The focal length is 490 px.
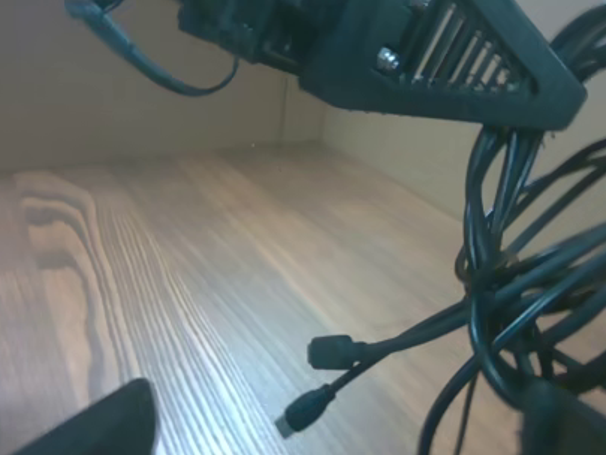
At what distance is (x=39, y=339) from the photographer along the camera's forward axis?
0.54 m

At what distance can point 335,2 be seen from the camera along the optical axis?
0.14 metres

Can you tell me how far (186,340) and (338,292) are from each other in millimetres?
206

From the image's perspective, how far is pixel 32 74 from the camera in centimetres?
82.6

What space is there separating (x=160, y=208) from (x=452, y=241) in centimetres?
48.4

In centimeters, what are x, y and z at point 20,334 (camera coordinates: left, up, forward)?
(29.9, -11.4, 54.2)

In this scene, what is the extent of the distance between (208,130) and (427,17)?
921 millimetres

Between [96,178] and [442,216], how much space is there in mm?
623

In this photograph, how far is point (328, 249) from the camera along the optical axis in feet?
2.44

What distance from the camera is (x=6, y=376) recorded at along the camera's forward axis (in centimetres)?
49.1

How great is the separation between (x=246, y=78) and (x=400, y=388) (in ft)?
2.43

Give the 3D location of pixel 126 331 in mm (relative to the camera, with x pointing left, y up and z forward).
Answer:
(194, -115, 556)

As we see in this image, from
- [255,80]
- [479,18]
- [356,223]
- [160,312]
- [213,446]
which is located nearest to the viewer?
[479,18]

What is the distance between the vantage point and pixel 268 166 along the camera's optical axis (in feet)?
3.31

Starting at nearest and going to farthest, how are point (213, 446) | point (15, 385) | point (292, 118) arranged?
point (213, 446) → point (15, 385) → point (292, 118)

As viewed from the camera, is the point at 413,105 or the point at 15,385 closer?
the point at 413,105

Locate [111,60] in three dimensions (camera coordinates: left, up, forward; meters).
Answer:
(0.331, 0.291, 0.875)

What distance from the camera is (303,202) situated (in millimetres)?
874

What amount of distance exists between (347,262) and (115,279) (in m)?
0.31

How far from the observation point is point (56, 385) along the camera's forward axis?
1.590 feet

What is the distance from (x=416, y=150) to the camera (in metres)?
0.93

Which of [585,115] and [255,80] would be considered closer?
[585,115]

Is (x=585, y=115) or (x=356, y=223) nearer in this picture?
(x=585, y=115)
